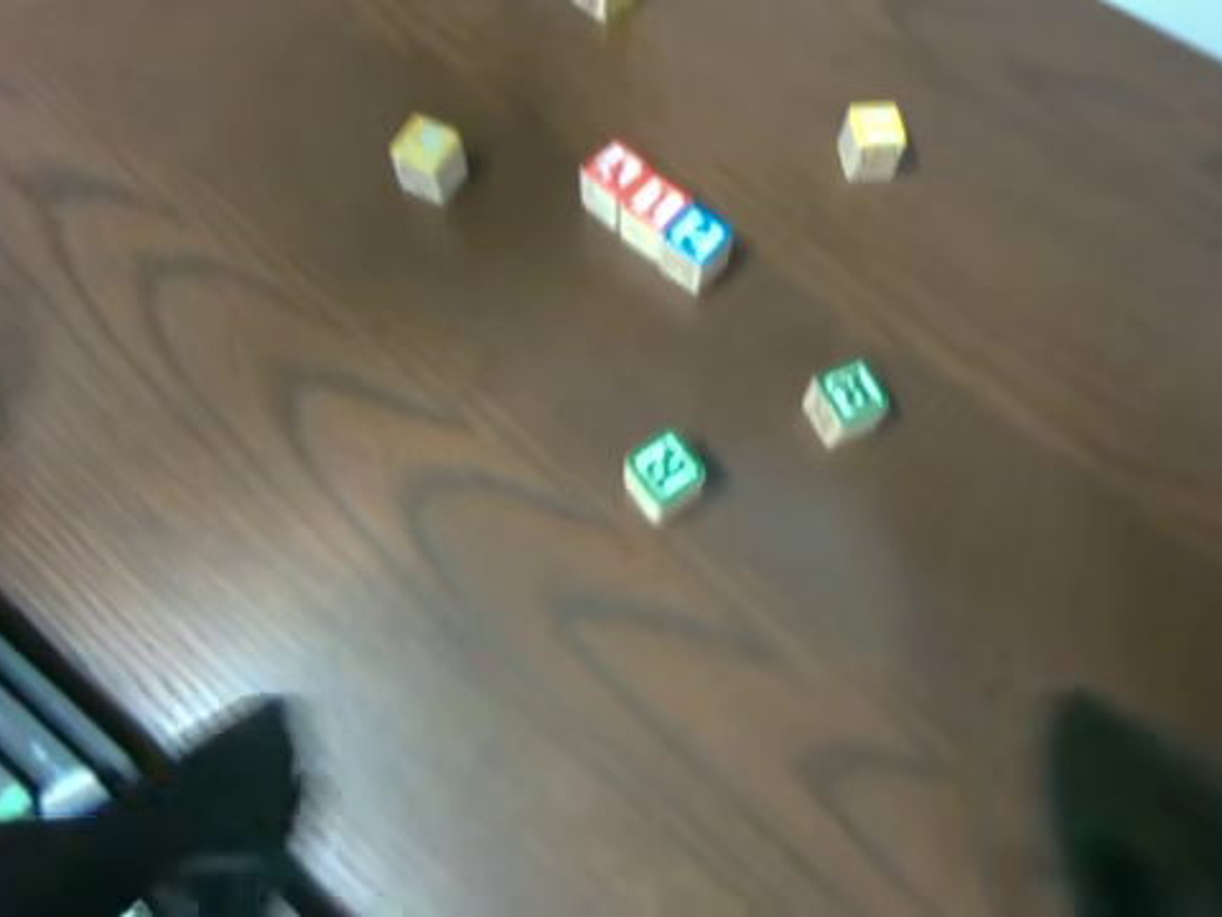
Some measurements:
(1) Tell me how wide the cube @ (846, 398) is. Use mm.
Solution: 38 millimeters
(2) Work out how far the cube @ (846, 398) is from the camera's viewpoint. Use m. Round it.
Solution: 0.42 meters
